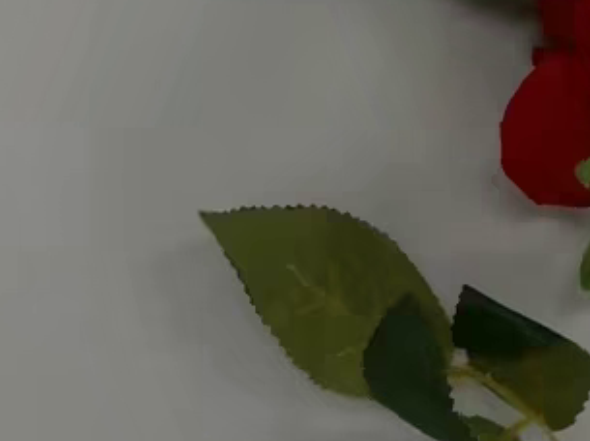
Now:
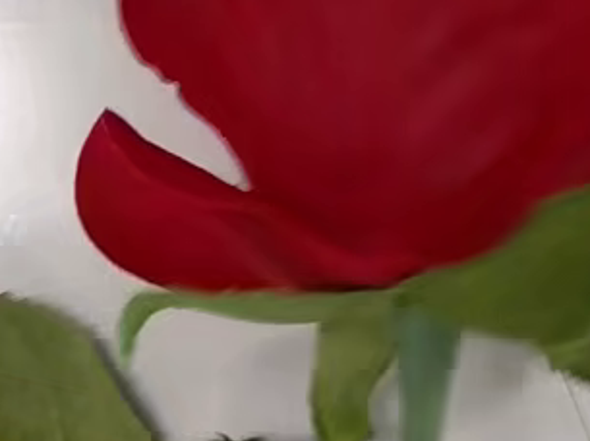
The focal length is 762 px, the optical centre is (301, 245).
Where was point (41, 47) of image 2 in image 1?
[394, 61]
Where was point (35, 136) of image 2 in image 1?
[389, 115]
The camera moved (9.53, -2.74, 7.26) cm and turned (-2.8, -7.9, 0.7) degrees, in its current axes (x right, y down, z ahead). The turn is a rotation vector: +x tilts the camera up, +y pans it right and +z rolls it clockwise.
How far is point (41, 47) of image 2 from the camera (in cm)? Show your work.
In image 1: (394, 61)
Lens distortion: small
Corrected for the turn = (394, 61) rotated by (2.8, 7.9, -0.7) degrees = (503, 14)
Parallax in x = 503 − 41 = 462 px
Pixels from centre = 503 − 301 = 202 px
Depth = (focal length × move right − pixels from centre × move ahead) ÷ parallax = (762 × 9.53 − 202 × 7.26) ÷ 462 = (7261.86 − 1466.52) ÷ 462 = 5795.34 ÷ 462 = 12.5 cm
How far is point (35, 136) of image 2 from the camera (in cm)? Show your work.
In image 1: (389, 115)
Lens distortion: small
Corrected for the turn = (389, 115) rotated by (2.8, 7.9, -0.7) degrees = (497, 71)
Parallax in x = 497 − 35 = 462 px
Pixels from centre = 497 − 301 = 196 px
Depth = (focal length × move right − pixels from centre × move ahead) ÷ parallax = (762 × 9.53 − 196 × 7.26) ÷ 462 = (7261.86 − 1422.96) ÷ 462 = 5838.9 ÷ 462 = 12.6 cm
